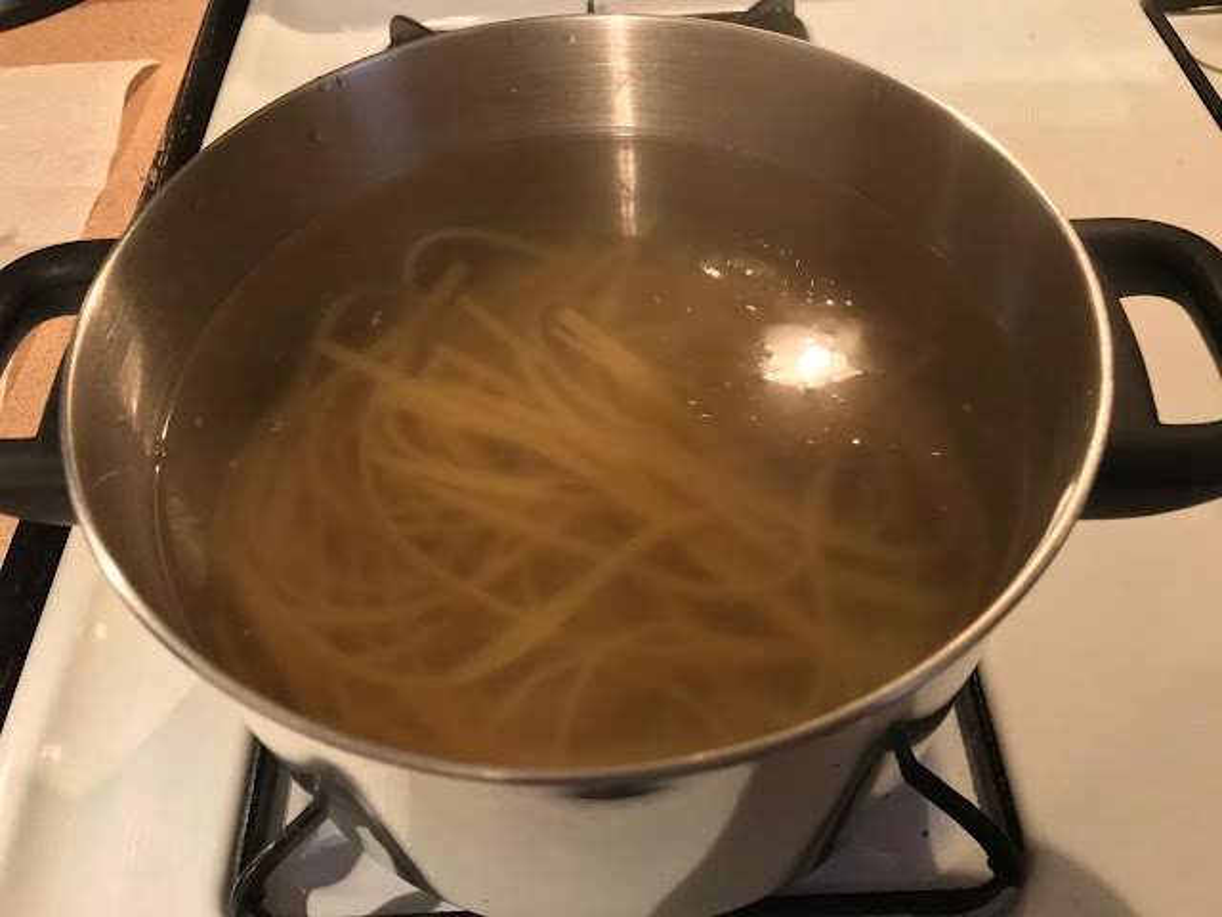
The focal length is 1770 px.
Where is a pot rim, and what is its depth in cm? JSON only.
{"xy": [673, 763], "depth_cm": 39.7}
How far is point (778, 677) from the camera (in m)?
0.506
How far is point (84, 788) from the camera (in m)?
0.538
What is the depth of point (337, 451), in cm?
57.3
